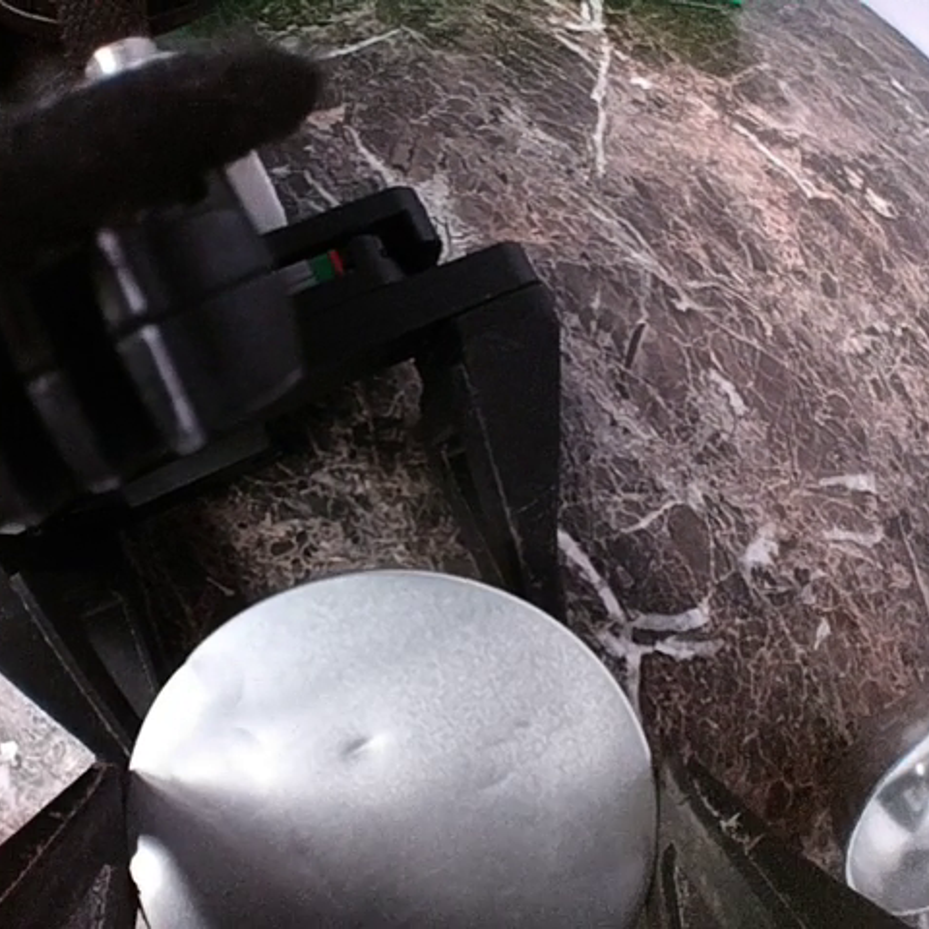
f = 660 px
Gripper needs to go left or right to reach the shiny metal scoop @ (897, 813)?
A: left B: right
B: right
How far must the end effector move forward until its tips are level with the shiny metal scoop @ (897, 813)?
0.4 inches.
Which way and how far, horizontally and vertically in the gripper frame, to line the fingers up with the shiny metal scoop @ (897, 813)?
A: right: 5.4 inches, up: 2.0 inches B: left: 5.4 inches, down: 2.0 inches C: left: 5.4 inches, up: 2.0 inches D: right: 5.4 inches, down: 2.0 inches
D: right: 5.4 inches, down: 2.0 inches
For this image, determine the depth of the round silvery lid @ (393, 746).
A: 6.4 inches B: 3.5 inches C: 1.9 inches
B: 3.5 inches
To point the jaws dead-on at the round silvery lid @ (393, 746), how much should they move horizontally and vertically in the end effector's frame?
Right: 0.0 inches, up: 0.5 inches.
